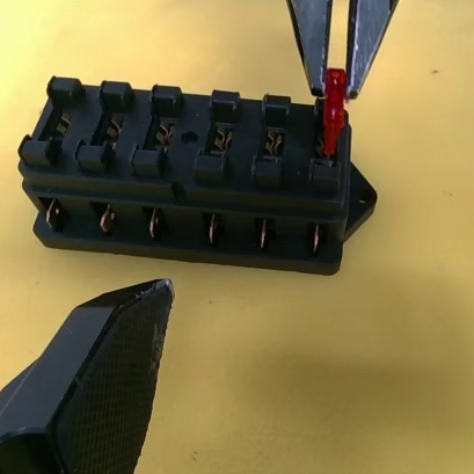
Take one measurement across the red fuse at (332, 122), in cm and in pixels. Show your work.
True span ≈ 2.3 cm
Edge pixels: (331, 154), (336, 69)
Apparent span = √((336 − 331)² + (154 − 69)²) = 85 px
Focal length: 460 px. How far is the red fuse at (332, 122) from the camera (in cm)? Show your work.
Distance = focal length × true span ÷ apparent span = 460 × 2.3 ÷ 85 = 12.4 cm
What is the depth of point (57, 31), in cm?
20.1
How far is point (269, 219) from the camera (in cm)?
13.5
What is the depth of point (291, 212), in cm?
13.2
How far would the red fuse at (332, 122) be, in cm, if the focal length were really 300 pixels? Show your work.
Distance = focal length × true span ÷ apparent span = 300 × 2.3 ÷ 85 = 8.1 cm
